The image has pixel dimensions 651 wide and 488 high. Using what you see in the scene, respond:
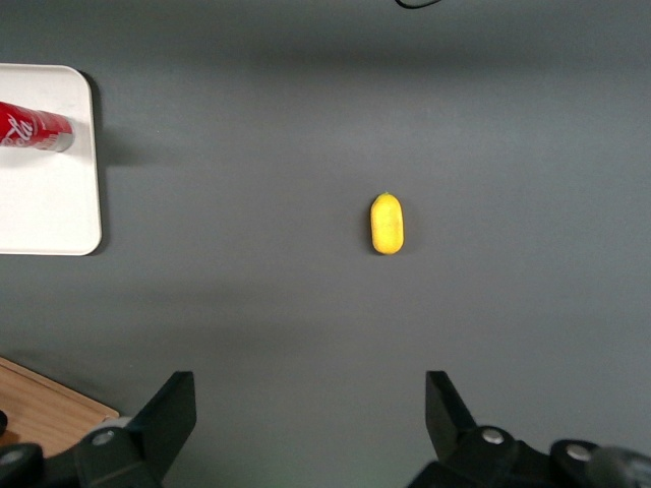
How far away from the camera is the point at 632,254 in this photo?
0.608 metres

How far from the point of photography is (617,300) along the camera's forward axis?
62.1 centimetres

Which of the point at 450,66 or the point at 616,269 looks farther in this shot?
the point at 616,269

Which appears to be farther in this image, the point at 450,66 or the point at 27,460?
the point at 450,66

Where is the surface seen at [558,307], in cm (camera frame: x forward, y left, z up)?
(62.0, -36.4, -10.1)

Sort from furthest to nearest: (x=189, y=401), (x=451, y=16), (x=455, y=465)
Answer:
(x=451, y=16)
(x=189, y=401)
(x=455, y=465)

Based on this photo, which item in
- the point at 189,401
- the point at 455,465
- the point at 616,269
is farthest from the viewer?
the point at 616,269

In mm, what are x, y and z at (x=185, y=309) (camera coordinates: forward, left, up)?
(604, 223, -101)

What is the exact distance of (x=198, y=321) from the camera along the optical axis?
607mm

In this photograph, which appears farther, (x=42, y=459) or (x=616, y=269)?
(x=616, y=269)

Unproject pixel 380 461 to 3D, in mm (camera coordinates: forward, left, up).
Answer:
(658, -86, -367)

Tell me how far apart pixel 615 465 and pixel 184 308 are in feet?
1.954

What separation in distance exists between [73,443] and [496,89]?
0.798 metres

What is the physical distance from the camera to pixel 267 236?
0.588 m

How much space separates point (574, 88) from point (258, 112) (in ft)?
1.499

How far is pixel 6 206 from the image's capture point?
0.570 metres

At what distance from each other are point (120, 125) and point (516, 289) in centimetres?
64.1

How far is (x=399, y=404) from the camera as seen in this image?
641mm

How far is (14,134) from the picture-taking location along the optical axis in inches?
17.78

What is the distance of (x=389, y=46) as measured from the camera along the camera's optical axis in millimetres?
546

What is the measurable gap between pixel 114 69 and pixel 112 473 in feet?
1.986

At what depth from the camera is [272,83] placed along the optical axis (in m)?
0.551

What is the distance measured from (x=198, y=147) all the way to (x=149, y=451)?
51.6 cm
